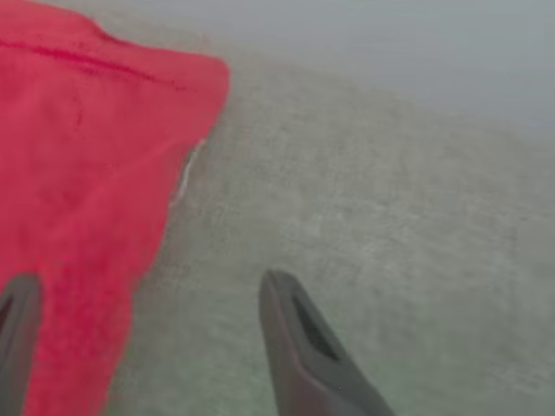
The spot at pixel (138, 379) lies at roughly 15.1cm from the camera.
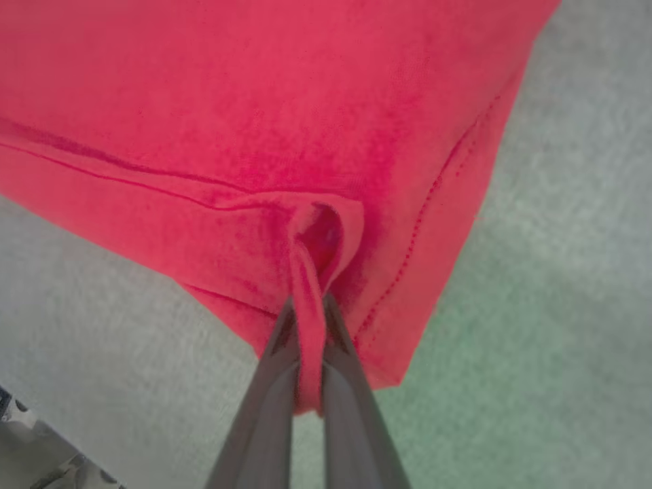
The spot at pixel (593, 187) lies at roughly 10.5cm from the camera.
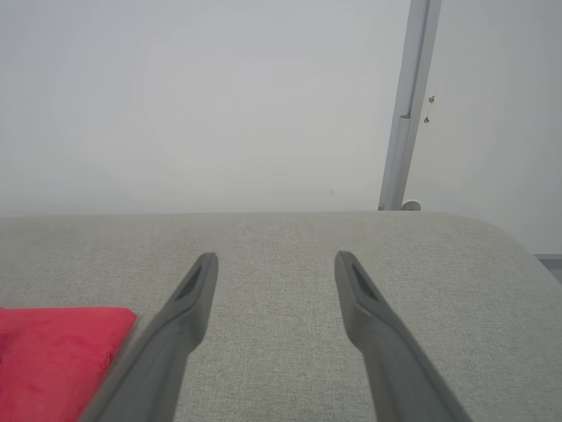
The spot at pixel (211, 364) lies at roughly 24.2cm from the camera.
